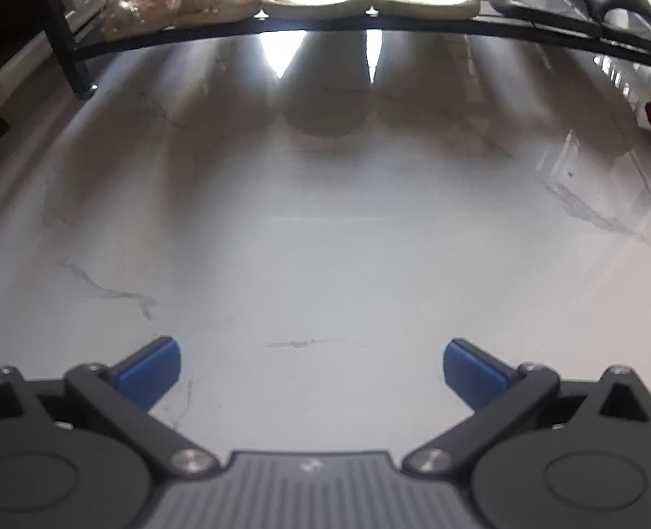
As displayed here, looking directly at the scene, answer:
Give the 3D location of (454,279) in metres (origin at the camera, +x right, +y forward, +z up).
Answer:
(0.074, 0.225, -0.009)

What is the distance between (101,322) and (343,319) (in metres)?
0.147

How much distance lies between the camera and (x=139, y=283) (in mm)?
235

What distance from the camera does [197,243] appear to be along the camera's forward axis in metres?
0.249

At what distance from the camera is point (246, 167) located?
11.16 inches

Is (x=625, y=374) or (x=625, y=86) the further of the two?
(x=625, y=86)

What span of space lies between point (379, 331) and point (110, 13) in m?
0.343

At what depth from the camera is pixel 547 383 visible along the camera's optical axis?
0.080 meters

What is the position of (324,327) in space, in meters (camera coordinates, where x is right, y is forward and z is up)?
(0.000, 0.215, -0.033)

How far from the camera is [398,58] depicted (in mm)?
356

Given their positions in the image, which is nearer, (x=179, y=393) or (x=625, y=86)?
(x=179, y=393)

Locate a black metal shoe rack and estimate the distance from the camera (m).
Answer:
(363, 22), 0.309 m

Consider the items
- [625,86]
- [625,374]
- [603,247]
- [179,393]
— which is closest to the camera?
[625,374]

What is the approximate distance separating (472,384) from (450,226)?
0.491 feet

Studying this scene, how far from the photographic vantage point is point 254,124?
0.310 meters

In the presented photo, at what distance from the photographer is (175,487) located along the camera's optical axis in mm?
53

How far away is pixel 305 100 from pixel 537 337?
0.842 ft

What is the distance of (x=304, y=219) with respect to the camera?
25.5cm
